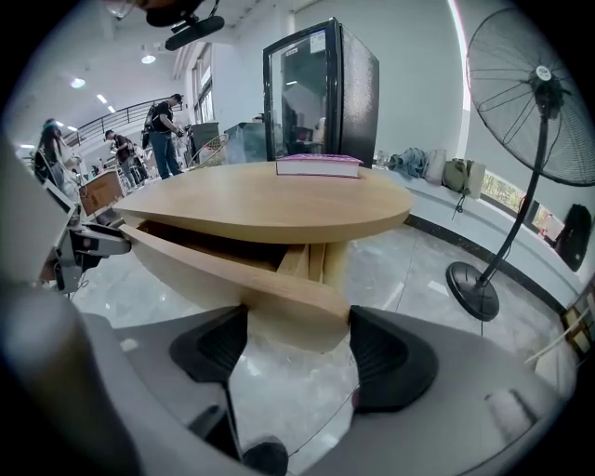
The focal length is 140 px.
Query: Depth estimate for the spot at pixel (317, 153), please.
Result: Roughly 54.9 cm.
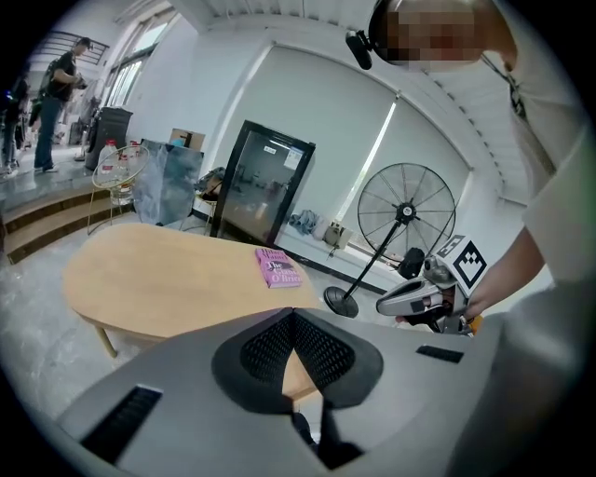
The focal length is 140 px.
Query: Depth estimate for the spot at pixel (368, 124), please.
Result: Roughly 126.8 cm.
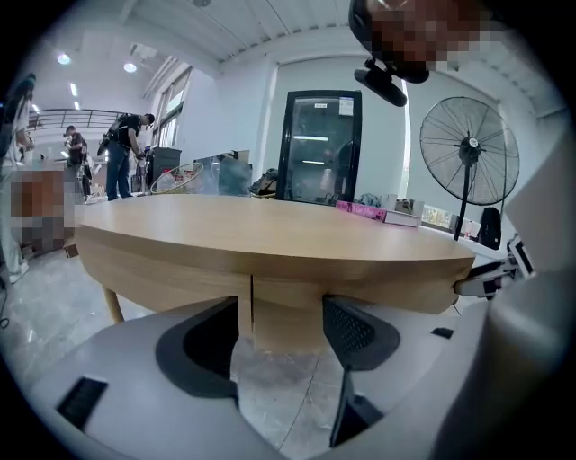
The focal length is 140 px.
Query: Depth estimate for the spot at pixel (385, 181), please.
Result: Roughly 124.4 cm.
